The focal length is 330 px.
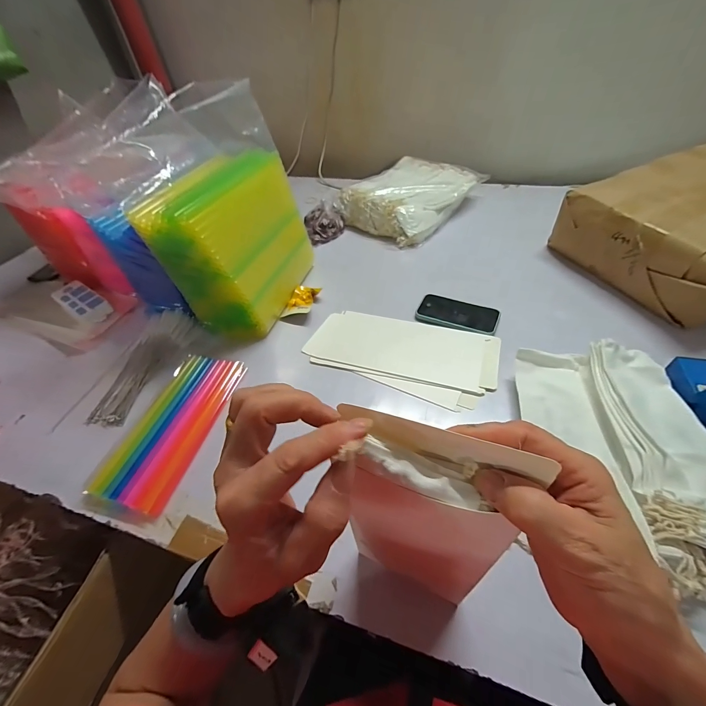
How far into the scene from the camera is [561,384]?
1.696ft

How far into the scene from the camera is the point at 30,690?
1.290 ft

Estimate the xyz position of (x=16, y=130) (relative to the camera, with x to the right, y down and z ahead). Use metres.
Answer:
(-0.985, -0.651, 0.959)

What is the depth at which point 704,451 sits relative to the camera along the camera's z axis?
0.402m

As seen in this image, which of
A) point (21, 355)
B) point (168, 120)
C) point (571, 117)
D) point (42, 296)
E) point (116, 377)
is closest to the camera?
point (168, 120)

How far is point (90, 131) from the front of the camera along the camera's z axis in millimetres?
715

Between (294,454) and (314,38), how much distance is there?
1.325 meters

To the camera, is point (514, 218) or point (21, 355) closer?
point (21, 355)

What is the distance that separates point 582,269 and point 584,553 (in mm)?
778

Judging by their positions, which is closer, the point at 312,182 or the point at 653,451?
the point at 653,451

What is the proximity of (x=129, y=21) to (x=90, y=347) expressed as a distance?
115.6 centimetres

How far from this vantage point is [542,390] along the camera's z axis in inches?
20.16

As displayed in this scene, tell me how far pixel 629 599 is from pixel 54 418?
2.653 ft

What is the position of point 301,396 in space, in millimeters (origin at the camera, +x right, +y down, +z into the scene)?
(-28, 24, 180)

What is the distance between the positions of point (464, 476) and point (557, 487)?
47mm

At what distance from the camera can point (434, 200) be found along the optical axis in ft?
2.944

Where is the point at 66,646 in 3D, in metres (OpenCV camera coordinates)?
(-0.375, 0.383, 0.429)

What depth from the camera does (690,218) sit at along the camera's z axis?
582 mm

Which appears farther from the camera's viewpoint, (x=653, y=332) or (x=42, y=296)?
(x=42, y=296)

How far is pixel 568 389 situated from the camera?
510 millimetres

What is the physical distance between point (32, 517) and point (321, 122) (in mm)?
1321

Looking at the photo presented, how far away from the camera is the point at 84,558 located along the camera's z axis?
53.0cm

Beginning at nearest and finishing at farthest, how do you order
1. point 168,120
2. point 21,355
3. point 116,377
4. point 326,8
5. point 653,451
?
point 653,451
point 168,120
point 116,377
point 21,355
point 326,8
